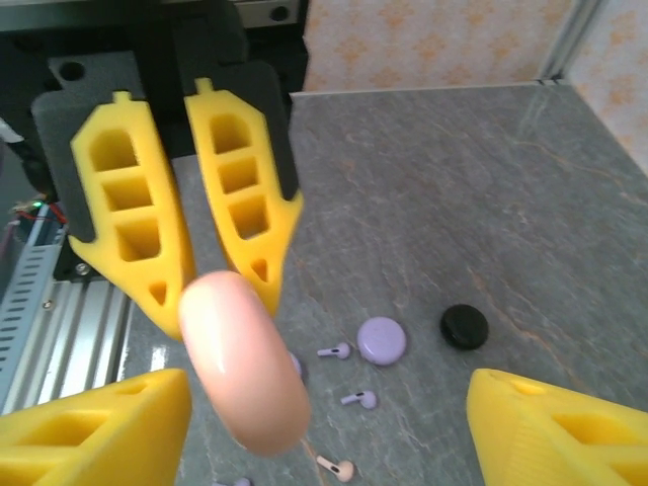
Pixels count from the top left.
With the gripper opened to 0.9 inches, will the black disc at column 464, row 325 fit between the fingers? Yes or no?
no
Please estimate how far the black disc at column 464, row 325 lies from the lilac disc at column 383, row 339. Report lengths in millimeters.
86 millimeters
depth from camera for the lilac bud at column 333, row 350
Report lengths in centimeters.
40 centimeters
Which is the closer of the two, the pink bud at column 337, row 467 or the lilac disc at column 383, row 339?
the pink bud
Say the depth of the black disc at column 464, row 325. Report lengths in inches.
16 inches
